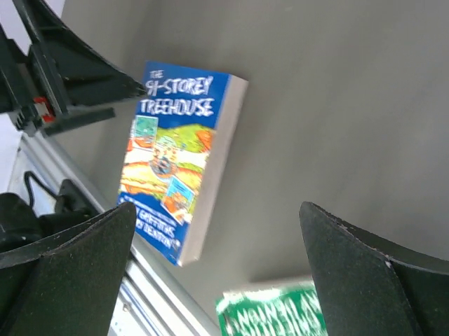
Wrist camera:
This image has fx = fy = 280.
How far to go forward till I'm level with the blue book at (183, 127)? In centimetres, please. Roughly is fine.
Approximately 13 centimetres
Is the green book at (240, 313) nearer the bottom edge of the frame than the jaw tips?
Yep
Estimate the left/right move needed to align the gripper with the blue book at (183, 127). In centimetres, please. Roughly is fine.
Left by 4 centimetres
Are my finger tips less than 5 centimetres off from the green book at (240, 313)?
Nope
